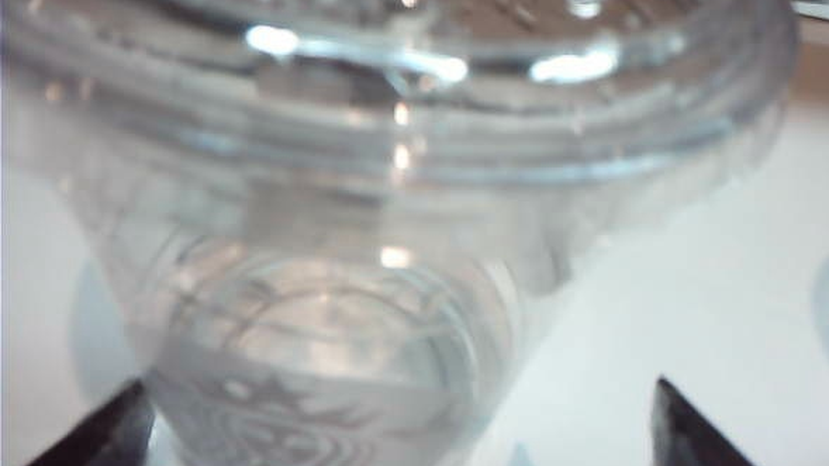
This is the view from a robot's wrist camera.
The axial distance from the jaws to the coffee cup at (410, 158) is 13.0 centimetres.
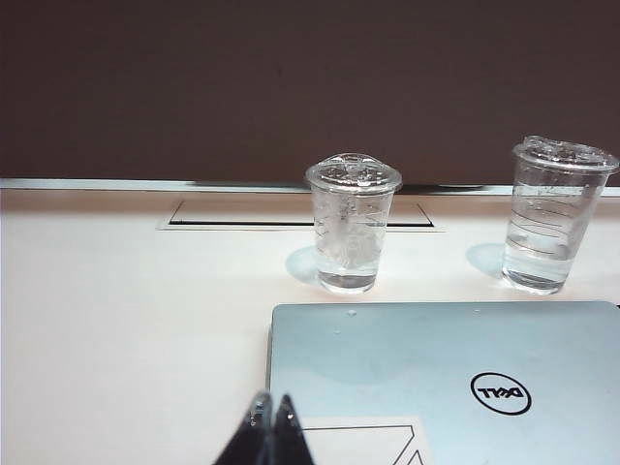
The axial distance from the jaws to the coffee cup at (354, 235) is 30.7 centimetres.
